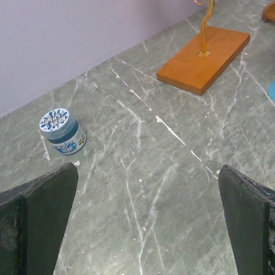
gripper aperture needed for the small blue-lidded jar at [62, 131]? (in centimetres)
about 6 centimetres
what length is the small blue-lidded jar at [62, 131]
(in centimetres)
about 9 centimetres
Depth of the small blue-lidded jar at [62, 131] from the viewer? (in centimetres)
about 44 centimetres
